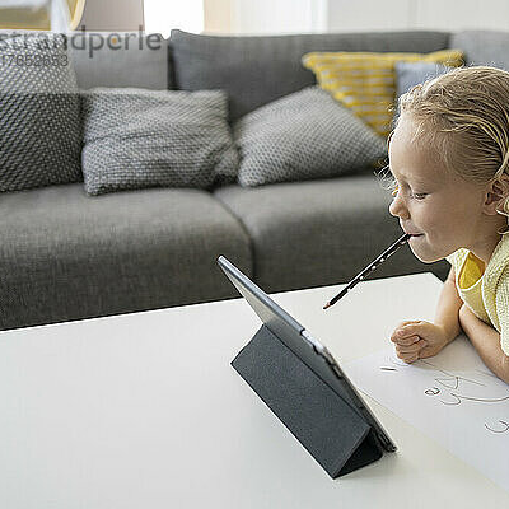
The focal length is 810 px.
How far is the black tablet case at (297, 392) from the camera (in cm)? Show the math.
Endpoints: (252, 337), (368, 465)
True size ≈ 20.3 cm
Size in pixels = √((368 - 252)² + (465 - 337)²) = 173 px
Distance from the camera = focal length · true size / size in pixels = 810 · 20.3 / 173 = 95.0 cm
